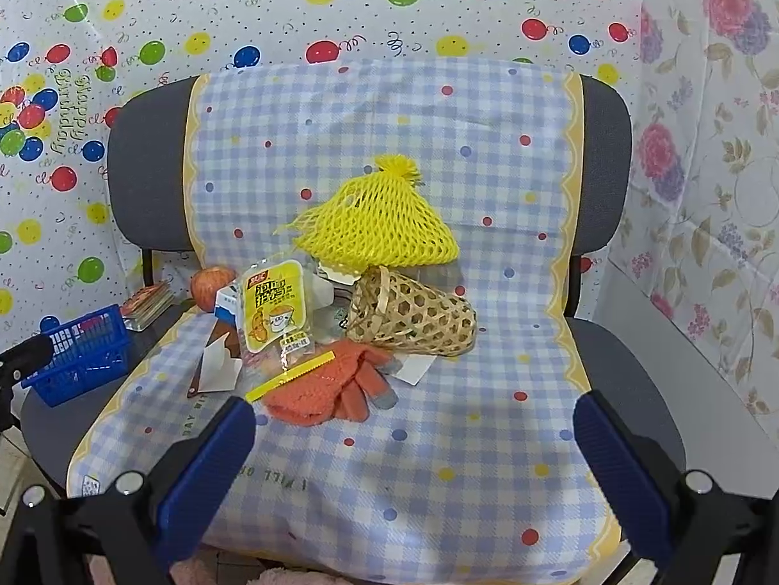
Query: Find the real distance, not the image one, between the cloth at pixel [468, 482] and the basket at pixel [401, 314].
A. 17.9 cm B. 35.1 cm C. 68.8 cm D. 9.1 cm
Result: A
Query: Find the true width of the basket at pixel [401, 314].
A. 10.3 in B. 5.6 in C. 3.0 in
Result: C
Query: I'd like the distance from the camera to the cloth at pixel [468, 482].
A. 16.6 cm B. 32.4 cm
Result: B
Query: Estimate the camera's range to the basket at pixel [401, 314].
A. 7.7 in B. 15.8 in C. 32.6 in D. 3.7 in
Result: B
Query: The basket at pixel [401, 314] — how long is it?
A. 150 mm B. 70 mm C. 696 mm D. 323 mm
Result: A
